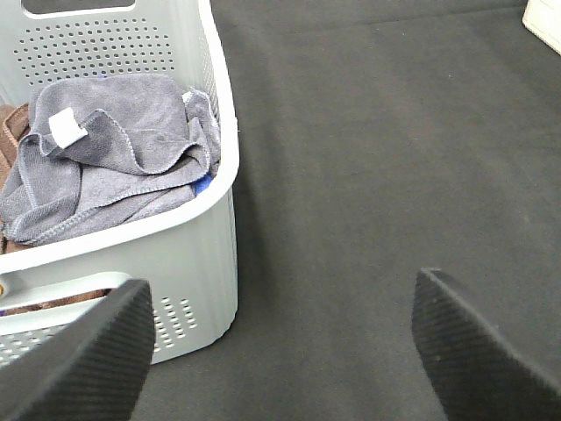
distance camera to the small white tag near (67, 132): 37.2 cm
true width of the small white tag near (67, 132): 2.5 cm
